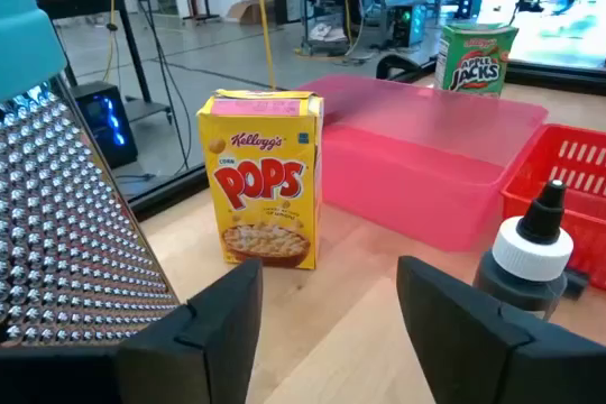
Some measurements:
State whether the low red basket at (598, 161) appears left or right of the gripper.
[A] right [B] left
[A] right
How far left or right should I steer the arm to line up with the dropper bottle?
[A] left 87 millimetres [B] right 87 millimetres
[B] right 87 millimetres
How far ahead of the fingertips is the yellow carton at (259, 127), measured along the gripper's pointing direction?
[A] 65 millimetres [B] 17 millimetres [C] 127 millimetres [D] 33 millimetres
[C] 127 millimetres
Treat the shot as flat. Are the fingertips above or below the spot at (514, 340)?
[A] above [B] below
[A] above
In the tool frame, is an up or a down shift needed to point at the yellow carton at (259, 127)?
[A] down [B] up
[B] up
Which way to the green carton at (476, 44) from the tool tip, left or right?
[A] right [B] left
[A] right
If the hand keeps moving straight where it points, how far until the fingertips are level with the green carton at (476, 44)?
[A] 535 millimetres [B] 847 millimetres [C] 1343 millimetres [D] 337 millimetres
[D] 337 millimetres
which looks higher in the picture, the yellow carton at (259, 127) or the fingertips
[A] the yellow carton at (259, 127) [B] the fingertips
[A] the yellow carton at (259, 127)
